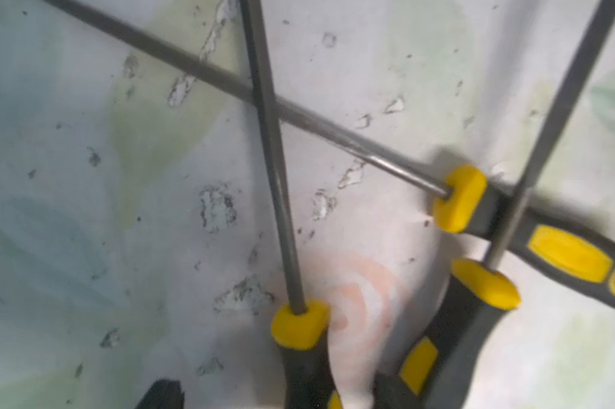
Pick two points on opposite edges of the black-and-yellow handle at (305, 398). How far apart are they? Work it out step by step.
True size ≈ 1.4 cm
Endpoints: (285, 401), (338, 395)
Size in the image = √((338 - 285)² + (401 - 395)²) = 53 px
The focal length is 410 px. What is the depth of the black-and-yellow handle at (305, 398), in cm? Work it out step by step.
Depth = focal length · true size / size in the image = 410 · 1.4 / 53 = 10.8 cm
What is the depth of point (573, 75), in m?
0.110
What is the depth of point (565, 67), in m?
0.110
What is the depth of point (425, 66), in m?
0.105
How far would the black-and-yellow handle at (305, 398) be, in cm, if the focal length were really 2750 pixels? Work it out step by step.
Depth = focal length · true size / size in the image = 2750 · 1.4 / 53 = 72.6 cm
